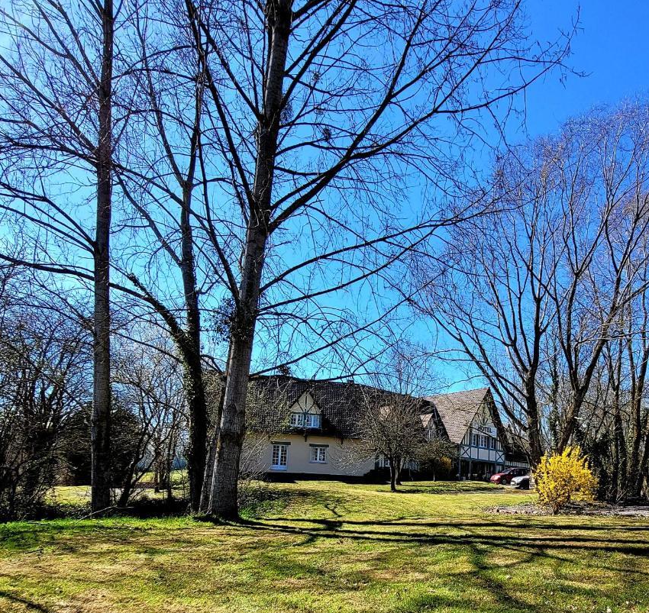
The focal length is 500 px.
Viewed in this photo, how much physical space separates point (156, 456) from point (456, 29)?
472 inches

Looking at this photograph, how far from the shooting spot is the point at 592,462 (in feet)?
54.6

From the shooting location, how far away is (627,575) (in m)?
4.50

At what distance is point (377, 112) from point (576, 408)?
1239 centimetres

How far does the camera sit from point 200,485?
952cm

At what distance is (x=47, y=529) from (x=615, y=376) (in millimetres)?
17342

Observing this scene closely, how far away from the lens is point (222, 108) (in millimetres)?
5404

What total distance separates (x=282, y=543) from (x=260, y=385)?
10918 mm

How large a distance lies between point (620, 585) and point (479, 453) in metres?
43.2

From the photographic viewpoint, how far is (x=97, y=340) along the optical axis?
25.0ft

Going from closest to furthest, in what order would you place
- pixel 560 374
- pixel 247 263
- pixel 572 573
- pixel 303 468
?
pixel 572 573, pixel 247 263, pixel 560 374, pixel 303 468

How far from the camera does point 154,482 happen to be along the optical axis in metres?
15.3

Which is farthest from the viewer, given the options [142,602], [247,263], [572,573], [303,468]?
[303,468]

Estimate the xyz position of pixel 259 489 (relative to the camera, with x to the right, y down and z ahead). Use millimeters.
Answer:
(-2065, 5825, 16128)

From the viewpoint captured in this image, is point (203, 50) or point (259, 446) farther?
point (259, 446)

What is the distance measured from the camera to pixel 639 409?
16.2 m

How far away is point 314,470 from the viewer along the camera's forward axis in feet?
117

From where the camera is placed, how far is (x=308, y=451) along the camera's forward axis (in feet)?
118

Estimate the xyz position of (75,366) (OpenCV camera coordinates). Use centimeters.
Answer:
(-586, 140, 1177)

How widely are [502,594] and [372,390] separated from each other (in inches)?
175

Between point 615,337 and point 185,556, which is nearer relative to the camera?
point 185,556

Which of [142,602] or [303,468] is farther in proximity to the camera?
[303,468]

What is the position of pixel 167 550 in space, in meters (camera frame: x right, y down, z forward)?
(-1.48, 2.29, 4.76)
